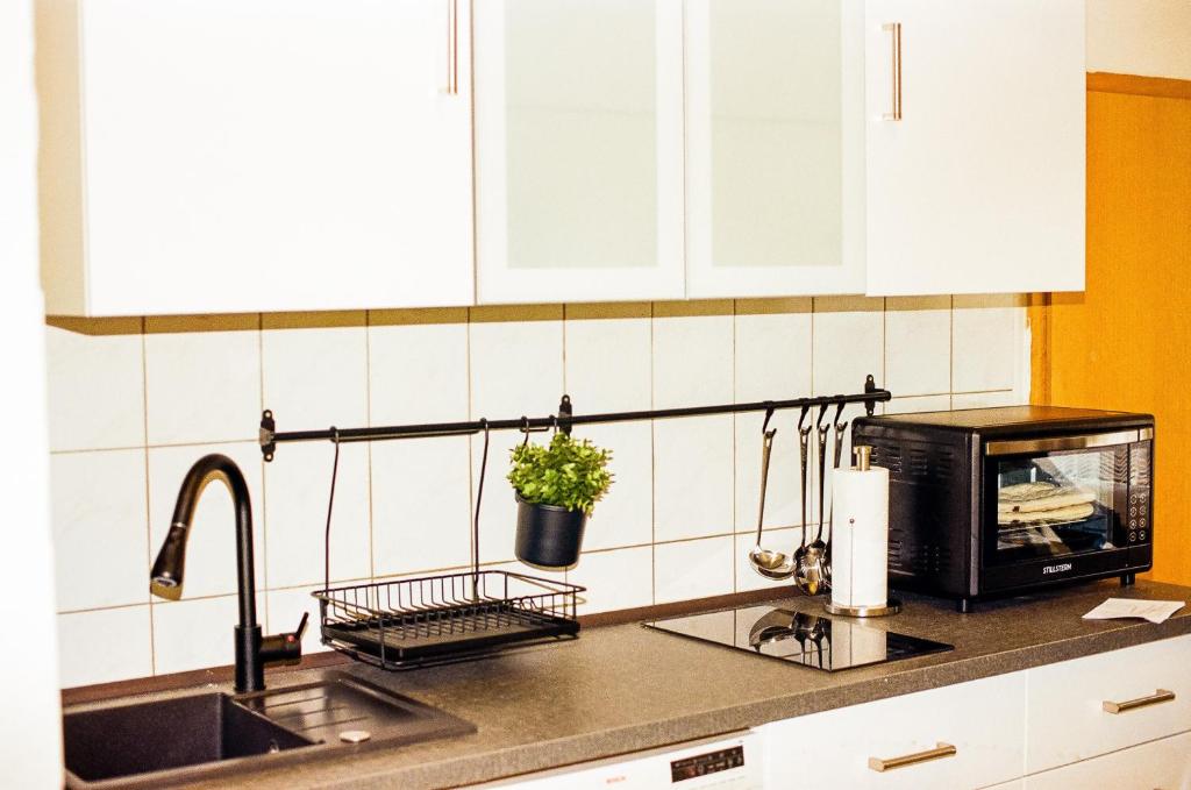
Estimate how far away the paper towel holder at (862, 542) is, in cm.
266.8
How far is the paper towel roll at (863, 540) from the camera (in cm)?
264.5
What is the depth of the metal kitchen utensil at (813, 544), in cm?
288.5
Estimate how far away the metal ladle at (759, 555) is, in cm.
287.9
